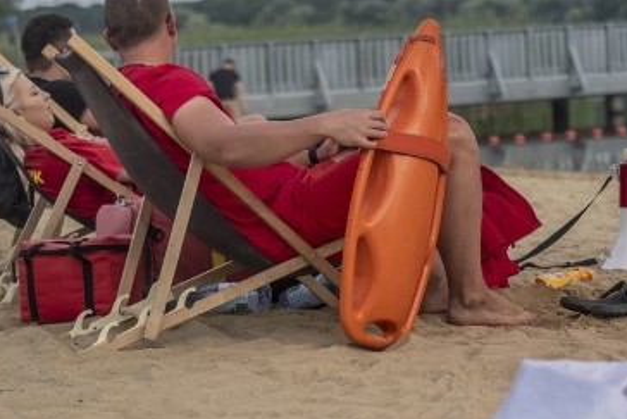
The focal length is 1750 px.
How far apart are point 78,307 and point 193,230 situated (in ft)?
2.48

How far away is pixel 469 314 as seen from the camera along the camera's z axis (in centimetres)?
570

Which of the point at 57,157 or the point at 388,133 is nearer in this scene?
the point at 388,133

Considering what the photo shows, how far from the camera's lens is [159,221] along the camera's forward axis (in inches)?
248

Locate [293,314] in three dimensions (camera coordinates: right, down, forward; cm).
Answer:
(-7, 37, 620)

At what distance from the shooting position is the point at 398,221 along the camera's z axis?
17.4 ft

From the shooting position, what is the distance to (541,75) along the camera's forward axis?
2741 cm

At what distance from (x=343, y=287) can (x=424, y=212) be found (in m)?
0.35

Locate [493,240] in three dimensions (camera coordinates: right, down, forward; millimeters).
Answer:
(609, 105, 5899)

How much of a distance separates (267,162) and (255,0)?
60452 mm

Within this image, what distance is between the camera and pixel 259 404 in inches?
185

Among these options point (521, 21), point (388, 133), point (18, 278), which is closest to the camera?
point (388, 133)

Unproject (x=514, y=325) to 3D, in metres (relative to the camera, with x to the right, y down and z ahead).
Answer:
(0.65, 0.38, 5.66)

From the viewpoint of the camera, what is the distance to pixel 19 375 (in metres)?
5.36

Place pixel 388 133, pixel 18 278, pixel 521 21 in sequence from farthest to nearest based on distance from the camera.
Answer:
pixel 521 21 → pixel 18 278 → pixel 388 133

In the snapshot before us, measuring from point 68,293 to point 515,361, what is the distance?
1.88m

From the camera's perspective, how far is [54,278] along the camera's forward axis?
20.4ft

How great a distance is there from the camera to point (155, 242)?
638cm

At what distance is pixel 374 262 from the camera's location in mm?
5278

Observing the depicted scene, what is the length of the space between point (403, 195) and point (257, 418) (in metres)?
1.06

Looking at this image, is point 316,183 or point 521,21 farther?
point 521,21

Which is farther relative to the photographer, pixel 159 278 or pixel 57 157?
pixel 57 157

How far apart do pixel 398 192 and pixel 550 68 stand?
74.5 feet
